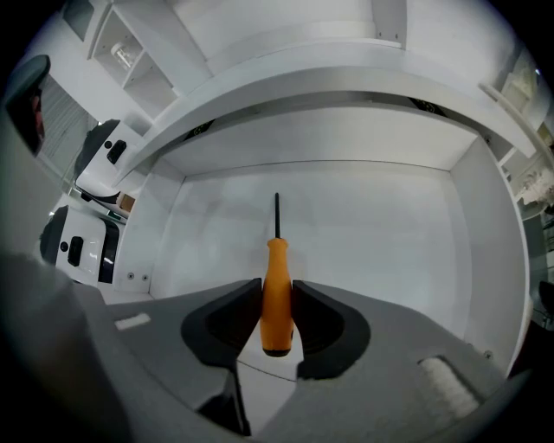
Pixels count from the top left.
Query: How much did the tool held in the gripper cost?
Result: Can't tell from the photo
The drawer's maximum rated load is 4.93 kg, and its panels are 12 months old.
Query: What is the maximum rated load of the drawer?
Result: The drawer's maximum rated load is 4.93 kg.
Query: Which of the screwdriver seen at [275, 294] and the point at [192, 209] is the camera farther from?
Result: the point at [192, 209]
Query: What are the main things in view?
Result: A screwdriver, gripper jaws, a white drawer, and white-and-black devices
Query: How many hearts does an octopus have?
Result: Three
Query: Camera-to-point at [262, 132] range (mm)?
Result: roughly 154 mm
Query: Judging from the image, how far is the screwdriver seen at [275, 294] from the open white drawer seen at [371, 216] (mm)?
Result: roughly 135 mm
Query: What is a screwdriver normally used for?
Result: Turning screws
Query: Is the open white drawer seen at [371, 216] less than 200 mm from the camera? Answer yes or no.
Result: yes
